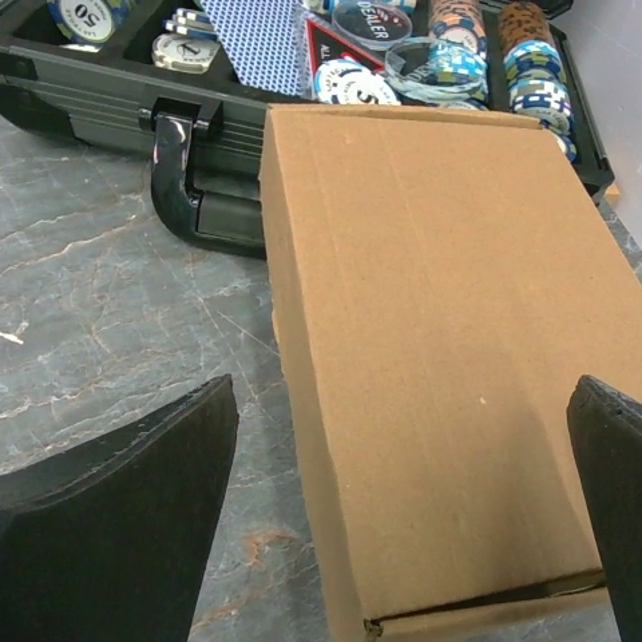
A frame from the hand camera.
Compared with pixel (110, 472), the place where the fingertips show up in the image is higher.
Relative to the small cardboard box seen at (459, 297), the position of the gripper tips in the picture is lower.
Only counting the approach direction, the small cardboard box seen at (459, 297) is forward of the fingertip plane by 46 mm.
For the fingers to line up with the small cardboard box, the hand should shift 19 mm to the right.
